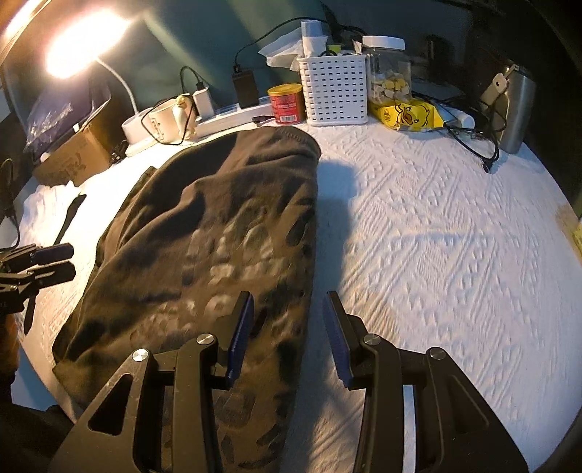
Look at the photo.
white perforated basket in frame:
1
point x=379, y=158 distance to camera (millimeters):
245
nearer to lens (point x=265, y=80 / the yellow packet):
yellow packet
